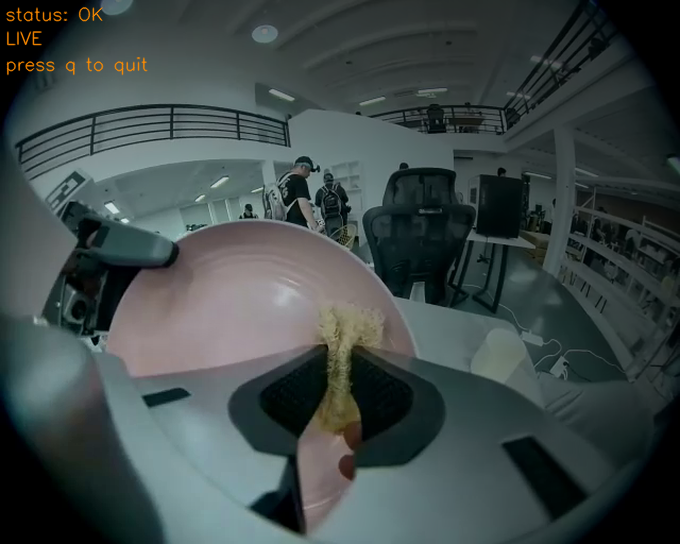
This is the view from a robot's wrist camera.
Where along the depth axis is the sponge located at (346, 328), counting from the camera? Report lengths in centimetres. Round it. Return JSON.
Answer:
{"result_cm": 11}
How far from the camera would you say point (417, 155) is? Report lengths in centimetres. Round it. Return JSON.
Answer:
{"result_cm": 262}
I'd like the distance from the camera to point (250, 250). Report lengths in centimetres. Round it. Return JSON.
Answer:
{"result_cm": 13}
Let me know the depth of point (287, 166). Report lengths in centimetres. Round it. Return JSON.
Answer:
{"result_cm": 395}
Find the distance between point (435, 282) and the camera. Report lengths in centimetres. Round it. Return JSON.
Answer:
{"result_cm": 77}
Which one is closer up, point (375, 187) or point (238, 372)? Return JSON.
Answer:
{"result": "point (238, 372)"}
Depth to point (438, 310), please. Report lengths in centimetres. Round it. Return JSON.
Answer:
{"result_cm": 44}
